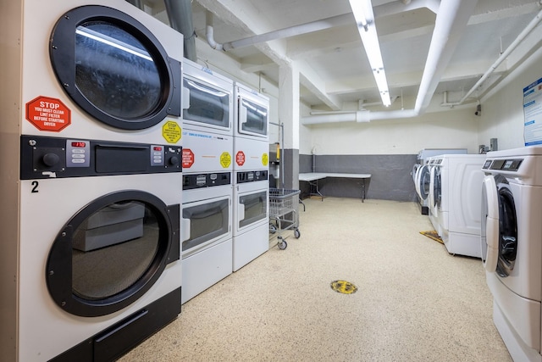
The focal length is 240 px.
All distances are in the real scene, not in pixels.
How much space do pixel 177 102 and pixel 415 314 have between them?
2.17 meters

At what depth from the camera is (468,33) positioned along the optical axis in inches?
132

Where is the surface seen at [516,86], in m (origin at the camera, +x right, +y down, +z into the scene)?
(3.93, -1.52, 3.78)

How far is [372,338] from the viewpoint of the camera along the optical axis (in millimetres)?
1438

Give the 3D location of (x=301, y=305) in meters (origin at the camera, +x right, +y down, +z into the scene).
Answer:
(0.23, 0.93, 1.76)

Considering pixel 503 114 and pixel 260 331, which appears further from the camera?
pixel 503 114

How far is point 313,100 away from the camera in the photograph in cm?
695

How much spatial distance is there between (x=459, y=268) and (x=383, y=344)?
1.60 meters

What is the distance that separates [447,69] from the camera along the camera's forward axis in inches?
178

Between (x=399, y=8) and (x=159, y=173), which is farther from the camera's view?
(x=399, y=8)

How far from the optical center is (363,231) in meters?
3.69

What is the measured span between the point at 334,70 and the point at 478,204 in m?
3.52

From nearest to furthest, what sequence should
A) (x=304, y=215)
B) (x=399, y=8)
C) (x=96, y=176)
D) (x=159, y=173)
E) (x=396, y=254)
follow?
(x=96, y=176), (x=159, y=173), (x=399, y=8), (x=396, y=254), (x=304, y=215)

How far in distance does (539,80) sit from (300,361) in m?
4.50

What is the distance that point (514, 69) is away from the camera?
373cm

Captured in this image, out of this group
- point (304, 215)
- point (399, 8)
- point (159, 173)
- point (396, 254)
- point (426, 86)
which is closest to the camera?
point (159, 173)

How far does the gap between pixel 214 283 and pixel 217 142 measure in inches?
48.2

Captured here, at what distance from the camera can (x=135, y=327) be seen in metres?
1.33

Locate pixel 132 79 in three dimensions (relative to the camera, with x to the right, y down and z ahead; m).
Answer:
(-0.77, -0.56, 1.31)

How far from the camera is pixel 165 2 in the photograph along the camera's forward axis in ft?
6.74

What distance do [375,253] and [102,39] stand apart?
305 centimetres

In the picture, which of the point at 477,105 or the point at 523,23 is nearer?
the point at 523,23

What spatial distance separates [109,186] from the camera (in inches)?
46.1
